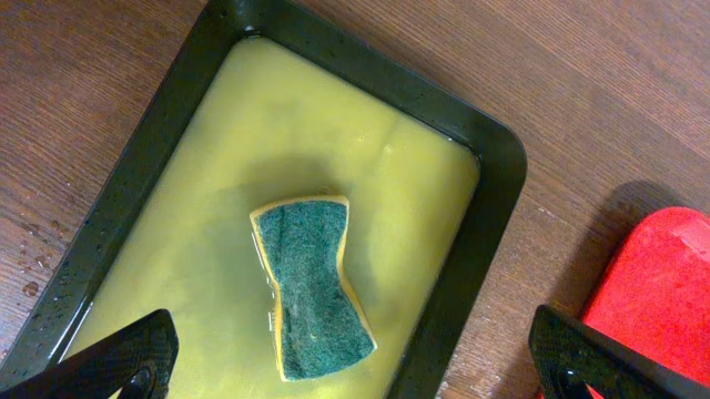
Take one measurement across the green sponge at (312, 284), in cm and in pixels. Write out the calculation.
Real size ≈ 9.2 cm
Opposite edges: (296, 198), (329, 372)
Size in the image = √((329 - 296)² + (372 - 198)²) = 177 px
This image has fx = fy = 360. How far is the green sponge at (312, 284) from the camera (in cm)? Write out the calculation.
Distance = focal length · real size / size in the image = 360 · 9.2 / 177 = 18.7 cm
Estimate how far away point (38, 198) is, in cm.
19.0
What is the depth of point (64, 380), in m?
0.061
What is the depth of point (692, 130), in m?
0.282
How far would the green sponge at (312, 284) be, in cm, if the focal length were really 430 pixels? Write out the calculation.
Distance = focal length · real size / size in the image = 430 · 9.2 / 177 = 22.4 cm
